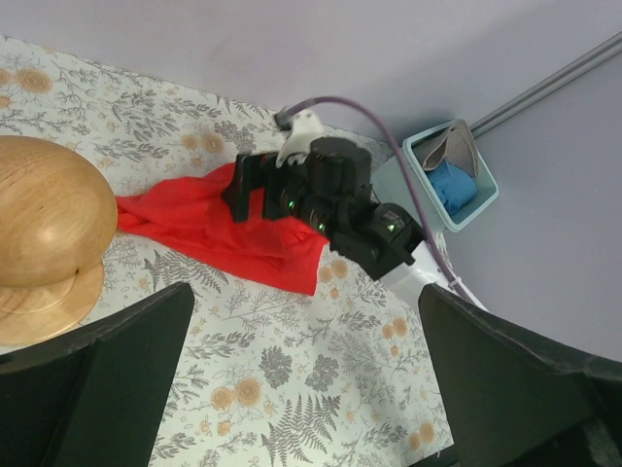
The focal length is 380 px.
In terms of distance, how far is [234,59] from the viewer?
2.067 feet

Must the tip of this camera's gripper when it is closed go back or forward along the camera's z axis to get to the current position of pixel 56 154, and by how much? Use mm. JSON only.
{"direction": "forward", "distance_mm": 144}

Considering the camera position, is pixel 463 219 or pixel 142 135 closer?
pixel 142 135

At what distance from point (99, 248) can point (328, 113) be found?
0.621m

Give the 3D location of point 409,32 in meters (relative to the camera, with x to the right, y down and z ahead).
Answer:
(0.163, -0.350, 0.638)

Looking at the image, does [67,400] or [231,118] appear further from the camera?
[231,118]

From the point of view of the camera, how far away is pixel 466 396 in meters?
0.105

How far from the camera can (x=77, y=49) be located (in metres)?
0.557

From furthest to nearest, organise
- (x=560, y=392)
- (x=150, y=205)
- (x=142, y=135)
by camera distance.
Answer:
(x=142, y=135)
(x=150, y=205)
(x=560, y=392)

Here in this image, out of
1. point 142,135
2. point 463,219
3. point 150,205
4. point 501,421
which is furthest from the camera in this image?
point 463,219

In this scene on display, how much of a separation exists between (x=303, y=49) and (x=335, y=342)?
1.667 feet

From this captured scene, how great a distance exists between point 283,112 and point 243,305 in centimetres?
29.8

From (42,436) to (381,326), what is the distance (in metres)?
0.719

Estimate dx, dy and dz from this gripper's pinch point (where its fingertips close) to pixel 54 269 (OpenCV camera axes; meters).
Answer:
(-0.187, 0.004, 0.126)

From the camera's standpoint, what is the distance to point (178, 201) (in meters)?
0.556

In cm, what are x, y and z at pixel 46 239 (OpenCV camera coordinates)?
(-19.2, 0.1, 26.8)

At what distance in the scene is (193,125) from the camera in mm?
652

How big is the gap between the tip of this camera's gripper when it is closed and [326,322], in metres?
0.541

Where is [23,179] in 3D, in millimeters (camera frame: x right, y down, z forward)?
(-207, -42, 266)

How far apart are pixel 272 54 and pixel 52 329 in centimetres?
51.4

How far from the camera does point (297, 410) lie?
0.585m

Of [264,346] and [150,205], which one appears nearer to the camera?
[150,205]

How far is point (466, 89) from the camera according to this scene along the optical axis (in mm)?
820

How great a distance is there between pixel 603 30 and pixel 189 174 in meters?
0.821

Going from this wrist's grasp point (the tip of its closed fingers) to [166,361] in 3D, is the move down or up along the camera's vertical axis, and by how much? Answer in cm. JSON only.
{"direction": "down", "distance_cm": 2.1}

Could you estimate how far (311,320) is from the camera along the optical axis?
656mm

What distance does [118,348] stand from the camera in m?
0.092
